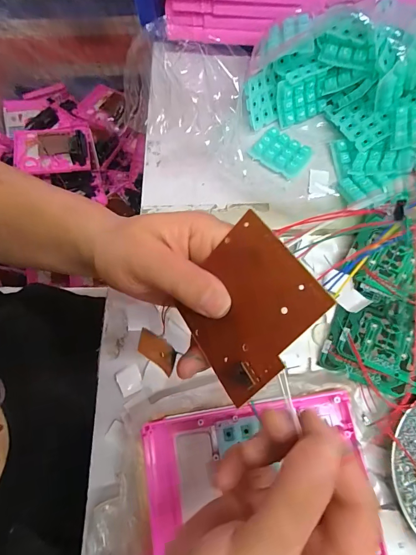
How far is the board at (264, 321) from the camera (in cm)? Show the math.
Opposite edges: (199, 349), (297, 259)
True span: about 6.8 cm
Span in the image = sqrt((297 - 199)^2 + (349 - 259)^2) = 133 px
Focal length: about 350 px
Distance = focal length * true span / span in the image = 350 * 6.8 / 133 = 17.9 cm
